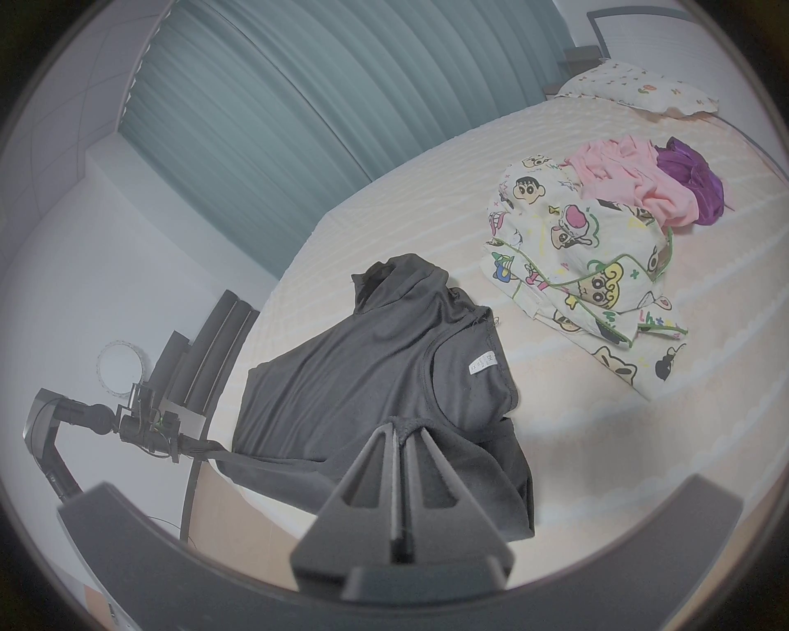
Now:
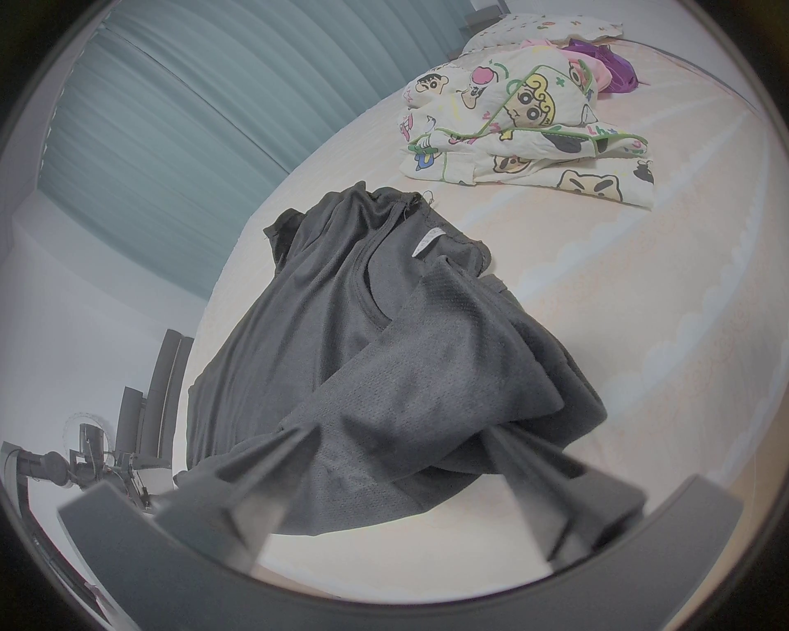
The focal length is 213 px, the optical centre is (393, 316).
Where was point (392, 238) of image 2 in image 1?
[458, 338]
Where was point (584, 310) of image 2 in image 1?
[555, 458]
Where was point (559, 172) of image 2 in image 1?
[598, 345]
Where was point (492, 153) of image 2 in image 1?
[555, 306]
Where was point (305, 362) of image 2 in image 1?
[373, 410]
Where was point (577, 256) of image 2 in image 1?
[572, 420]
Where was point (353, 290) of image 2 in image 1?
[420, 373]
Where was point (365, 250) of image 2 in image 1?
[436, 341]
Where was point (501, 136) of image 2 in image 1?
[567, 298]
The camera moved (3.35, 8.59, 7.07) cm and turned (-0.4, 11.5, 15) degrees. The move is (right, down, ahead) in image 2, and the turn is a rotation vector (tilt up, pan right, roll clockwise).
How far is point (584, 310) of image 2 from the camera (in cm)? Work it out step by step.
In image 1: (555, 458)
Lens distortion: too large to triangulate
Depth ≈ 8.8 cm
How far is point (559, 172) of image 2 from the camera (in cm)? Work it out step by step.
In image 1: (598, 345)
Lens distortion: too large to triangulate
Depth ≈ 11.2 cm
